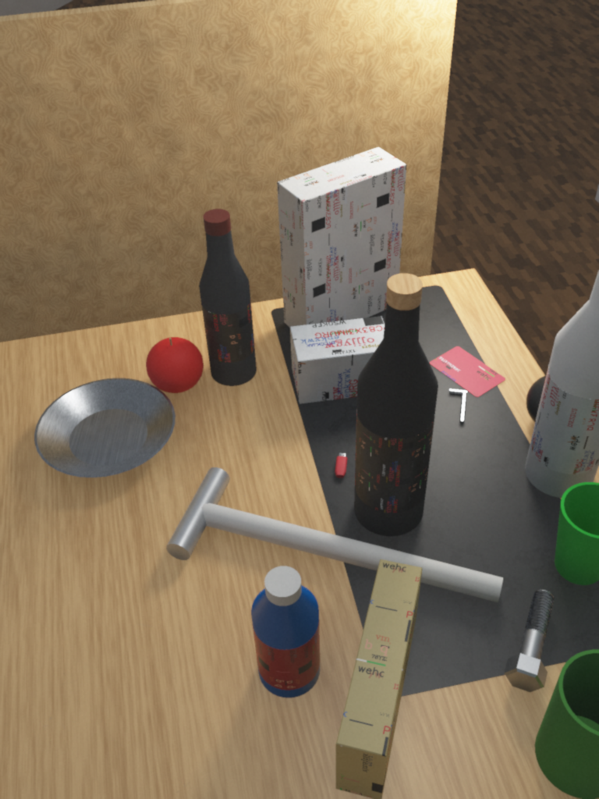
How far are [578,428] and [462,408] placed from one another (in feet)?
0.634

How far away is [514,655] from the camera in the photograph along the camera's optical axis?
0.779 m

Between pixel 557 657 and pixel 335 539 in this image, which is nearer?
pixel 557 657

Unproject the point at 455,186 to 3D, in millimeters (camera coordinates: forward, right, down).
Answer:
(2943, 553, -758)

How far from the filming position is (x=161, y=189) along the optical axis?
4.122 feet

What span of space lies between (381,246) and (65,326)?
58.6 cm

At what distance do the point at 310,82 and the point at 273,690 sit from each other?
847 mm

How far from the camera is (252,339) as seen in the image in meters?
1.036

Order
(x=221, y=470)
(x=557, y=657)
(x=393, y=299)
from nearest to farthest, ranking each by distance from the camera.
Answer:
(x=393, y=299)
(x=557, y=657)
(x=221, y=470)

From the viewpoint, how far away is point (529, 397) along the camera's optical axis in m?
0.972

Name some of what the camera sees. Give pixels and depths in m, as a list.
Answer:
- bottle (395, 419): 0.762 m
- plug (341, 465): 0.948 m

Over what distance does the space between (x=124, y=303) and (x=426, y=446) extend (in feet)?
2.420

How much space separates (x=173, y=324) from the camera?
1159 millimetres

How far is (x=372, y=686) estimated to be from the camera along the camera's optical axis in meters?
0.668

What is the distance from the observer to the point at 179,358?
1.012 metres

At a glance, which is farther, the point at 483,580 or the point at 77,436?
the point at 77,436

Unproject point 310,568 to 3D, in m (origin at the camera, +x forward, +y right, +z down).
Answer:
(0.857, 0.011, 0.175)

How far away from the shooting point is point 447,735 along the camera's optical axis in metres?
0.726
